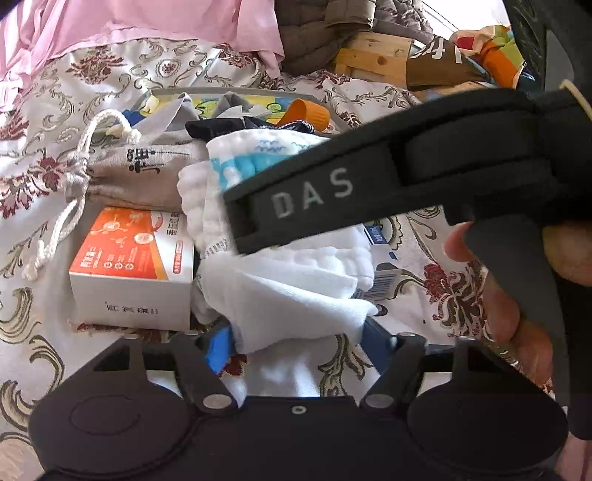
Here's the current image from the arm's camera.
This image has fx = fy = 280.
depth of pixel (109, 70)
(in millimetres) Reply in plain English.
About 403 millimeters.
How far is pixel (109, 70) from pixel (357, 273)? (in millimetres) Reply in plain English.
Somewhere around 672 millimeters.
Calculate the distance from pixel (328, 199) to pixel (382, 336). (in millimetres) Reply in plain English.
That's roughly 73 millimeters.
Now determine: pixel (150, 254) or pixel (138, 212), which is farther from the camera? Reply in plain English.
Pixel (138, 212) is further away.
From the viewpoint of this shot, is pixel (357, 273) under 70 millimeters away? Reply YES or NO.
NO
